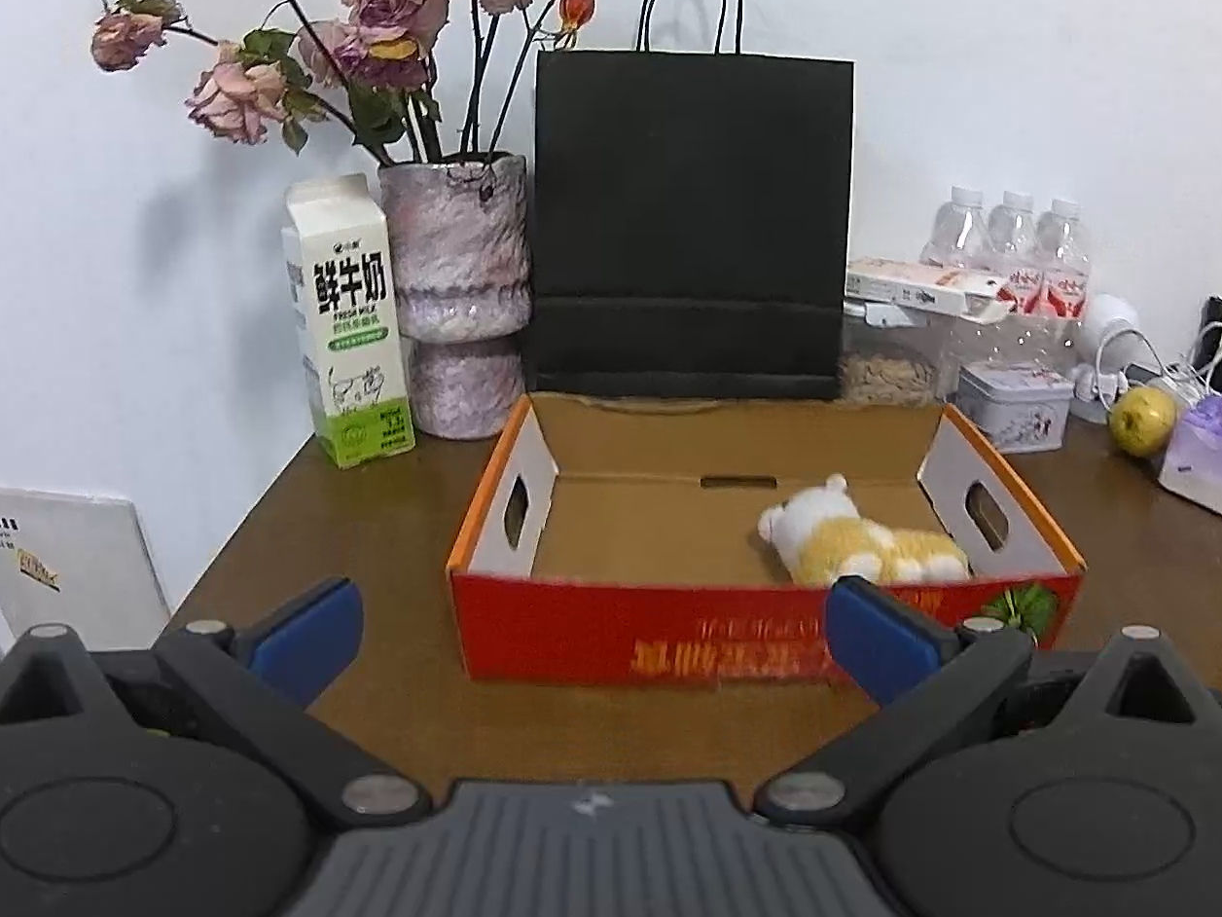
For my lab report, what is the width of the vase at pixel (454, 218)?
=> around 11.0 centimeters
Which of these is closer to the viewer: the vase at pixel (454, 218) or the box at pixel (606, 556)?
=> the box
